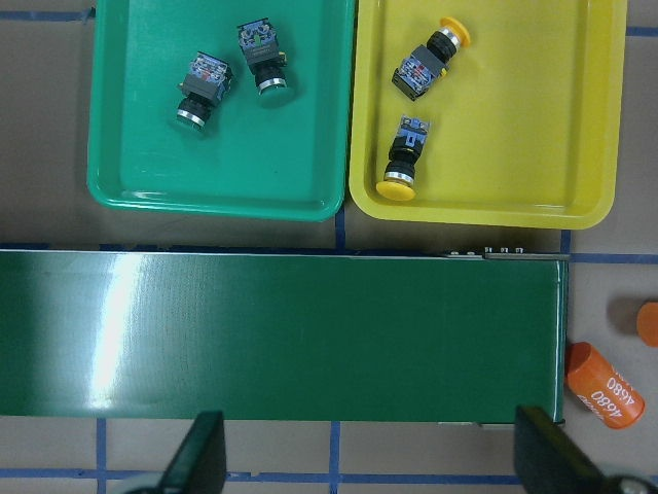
What is the depth value of pixel (244, 39)? Give it in centimeters. Tell me briefly.
In this image, the depth of pixel (244, 39) is roughly 45.6 cm.
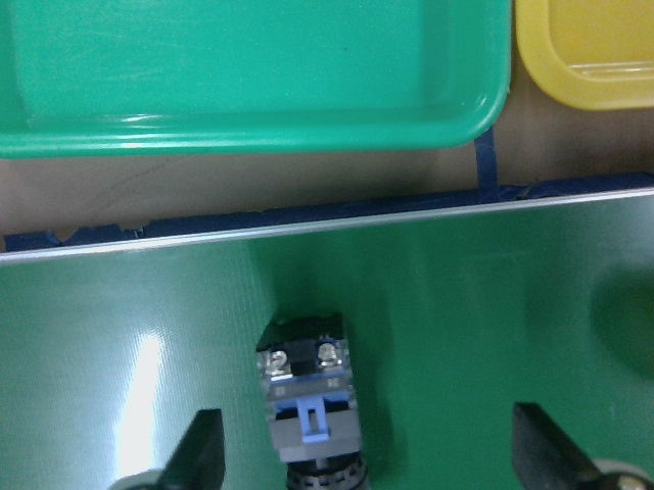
What is the depth value of pixel (254, 305)? Give it in centimeters. Tell me briefly.
In this image, the depth of pixel (254, 305) is roughly 18.2 cm.
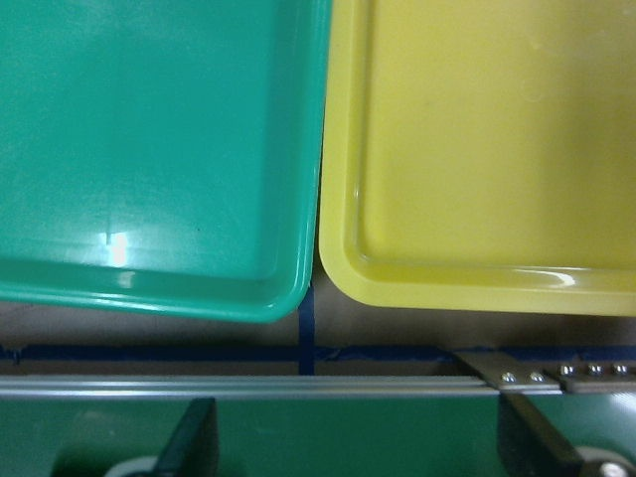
What is the depth value of pixel (378, 238)? Give it in centimeters. Tell me briefly.
In this image, the depth of pixel (378, 238) is roughly 28.9 cm.
